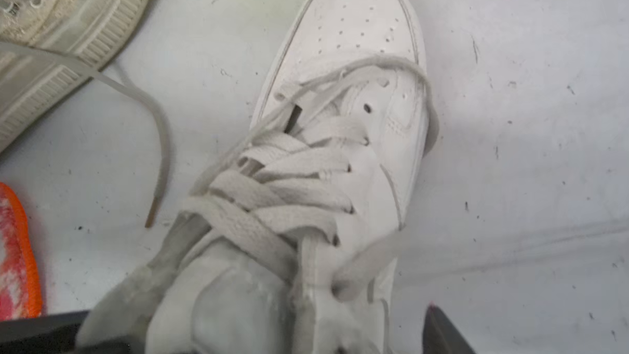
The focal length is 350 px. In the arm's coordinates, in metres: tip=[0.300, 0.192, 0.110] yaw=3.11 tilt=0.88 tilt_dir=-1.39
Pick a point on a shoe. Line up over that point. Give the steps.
Shoe: pixel (289, 224)
Where the gripper would land: (324, 329)
Offset right in the picture ≈ -0.009 m
Offset up in the picture ≈ 0.026 m
Picture right, in the arm's axes = (cos(yaw), sin(yaw)) = (cos(3.11), sin(3.11)) = (-1.000, 0.032)
Picture up, in the arm's axes = (-sin(yaw), cos(yaw)) = (-0.032, -1.000)
Move = offset right × picture right + offset up × picture up = -0.009 × (-1.000, 0.032) + 0.026 × (-0.032, -1.000) = (0.008, -0.026) m
Goal = tip + move = (0.300, 0.192) + (0.008, -0.026) = (0.308, 0.166) m
Distance to move = √(0.008² + (-0.026)²) = 0.027 m
Already lined up (within 0.02 m)? 0.027 ≥ 0.02, so no
